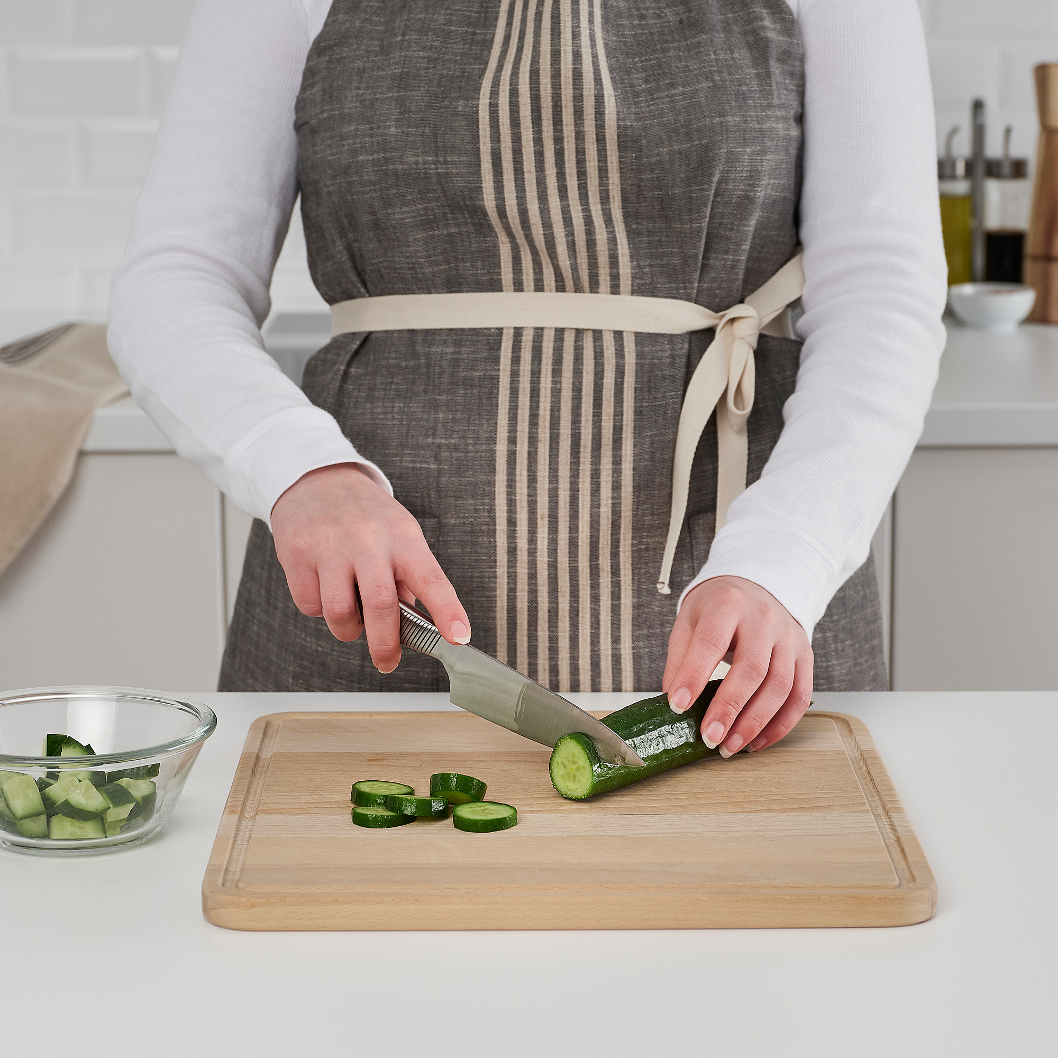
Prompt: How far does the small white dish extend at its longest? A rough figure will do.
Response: It comes to about 0.1 metres.

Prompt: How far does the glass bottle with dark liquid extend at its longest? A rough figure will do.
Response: It comes to about 0.2 metres.

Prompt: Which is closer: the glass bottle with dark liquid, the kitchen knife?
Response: The kitchen knife is nearer.

